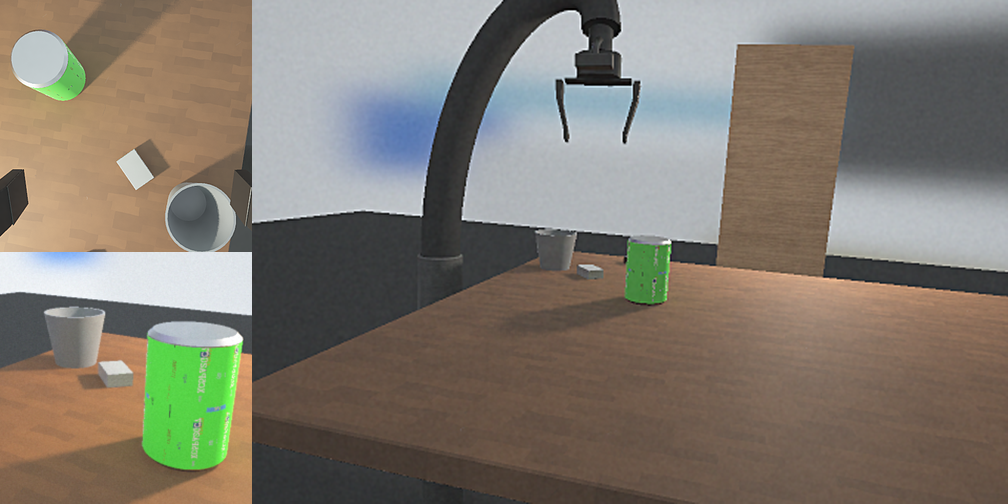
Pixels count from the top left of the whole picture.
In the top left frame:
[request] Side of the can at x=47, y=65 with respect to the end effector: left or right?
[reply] Left
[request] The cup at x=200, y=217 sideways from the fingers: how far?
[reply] 11.4 centimetres right
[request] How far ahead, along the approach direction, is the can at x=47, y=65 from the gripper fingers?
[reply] Roughly 19.3 centimetres
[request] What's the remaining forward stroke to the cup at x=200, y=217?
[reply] Roughly 21.8 centimetres
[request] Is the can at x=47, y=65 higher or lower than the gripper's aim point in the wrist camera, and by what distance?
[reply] 5.6 centimetres up
